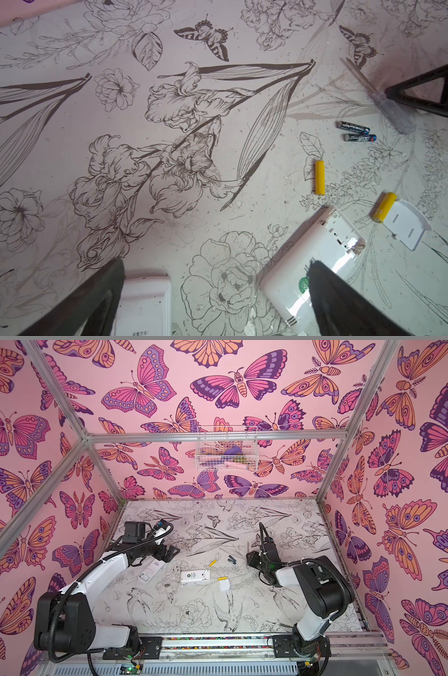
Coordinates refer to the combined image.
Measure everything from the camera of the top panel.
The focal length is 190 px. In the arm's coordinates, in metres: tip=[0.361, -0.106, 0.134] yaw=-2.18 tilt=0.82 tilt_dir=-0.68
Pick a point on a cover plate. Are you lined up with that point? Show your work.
Cover plate: at (405, 225)
Where the gripper would land if it went straight down: (203, 254)
Gap right in the picture ~ 0.259 m
Gap up in the picture ~ 0.028 m
Picture right, in the arm's axes = (cos(yaw), sin(yaw)) = (cos(-2.18), sin(-2.18)) = (-0.572, -0.820)
Picture up, in the arm's axes = (-sin(yaw), cos(yaw)) = (0.820, -0.572)
Move = gap right * picture right + gap up * picture up = 0.259 * (-0.572, -0.820) + 0.028 * (0.820, -0.572) = (-0.125, -0.228) m
New position = tip + move = (0.361, -0.106) + (-0.125, -0.228) = (0.236, -0.334) m
Length of the move = sqrt((-0.125)**2 + (-0.228)**2) = 0.260 m
Lined up (within 0.02 m)? 0.260 >= 0.02, so no
